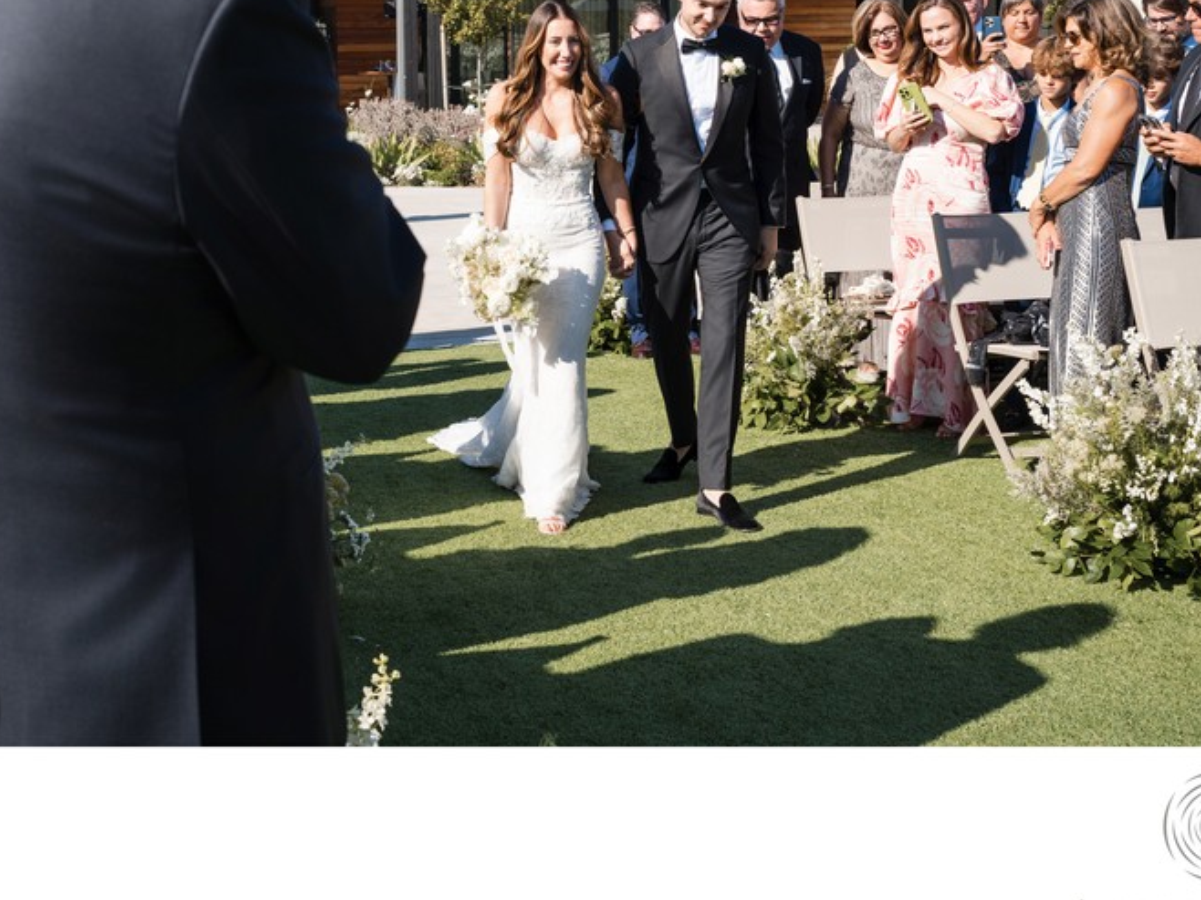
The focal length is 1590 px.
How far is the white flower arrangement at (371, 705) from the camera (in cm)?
297.9
